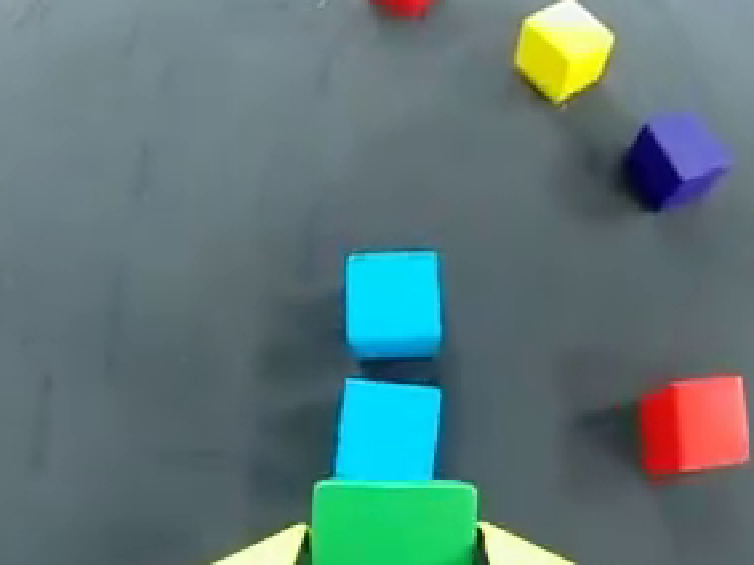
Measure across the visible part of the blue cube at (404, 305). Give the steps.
Real span ~ 3.1 cm
Edge pixels: (347, 305), (440, 305)
Span in pixels = 440 - 347 = 93 px
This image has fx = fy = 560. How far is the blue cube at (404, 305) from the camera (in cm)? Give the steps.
Depth = focal length * real span / span in pixels = 560 * 3.1 / 93 = 18.7 cm
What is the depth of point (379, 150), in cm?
23.7
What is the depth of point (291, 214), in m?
0.230
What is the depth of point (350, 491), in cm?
10.4
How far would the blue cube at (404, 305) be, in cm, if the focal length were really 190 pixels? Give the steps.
Depth = focal length * real span / span in pixels = 190 * 3.1 / 93 = 6.3 cm
